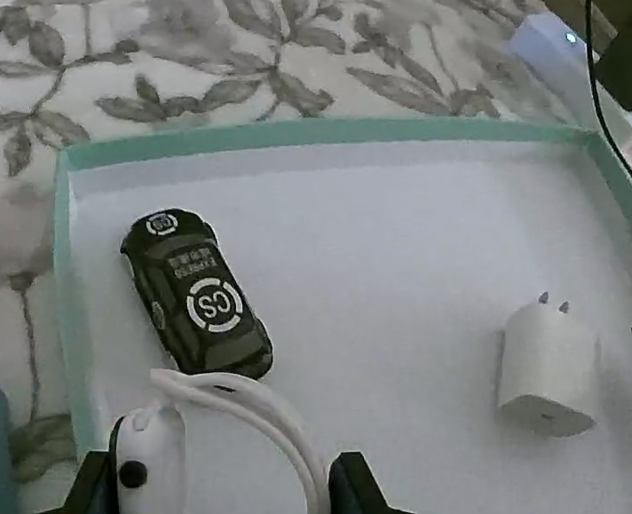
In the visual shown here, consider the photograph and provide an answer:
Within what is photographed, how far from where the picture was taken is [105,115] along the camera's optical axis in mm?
241

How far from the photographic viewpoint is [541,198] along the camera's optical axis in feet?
0.938

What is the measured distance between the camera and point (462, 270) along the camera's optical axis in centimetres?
24.3

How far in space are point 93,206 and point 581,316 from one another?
0.768 feet

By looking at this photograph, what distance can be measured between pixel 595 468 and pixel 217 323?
0.593 feet

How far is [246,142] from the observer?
0.730 feet

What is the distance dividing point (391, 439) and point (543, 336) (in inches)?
2.88

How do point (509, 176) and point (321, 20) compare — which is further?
point (321, 20)

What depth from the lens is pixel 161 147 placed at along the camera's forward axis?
0.207 metres

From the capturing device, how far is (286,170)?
243 mm

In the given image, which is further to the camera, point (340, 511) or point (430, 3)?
point (430, 3)

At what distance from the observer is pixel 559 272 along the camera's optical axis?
262mm

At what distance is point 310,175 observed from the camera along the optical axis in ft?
0.808

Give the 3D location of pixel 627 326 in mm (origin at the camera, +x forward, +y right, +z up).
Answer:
(260, 170, -31)

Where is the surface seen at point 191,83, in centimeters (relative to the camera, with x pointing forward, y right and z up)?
(26.4, -6.0, 9.0)

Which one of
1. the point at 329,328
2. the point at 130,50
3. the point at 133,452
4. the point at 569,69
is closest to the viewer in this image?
the point at 133,452

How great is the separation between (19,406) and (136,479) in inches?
3.83
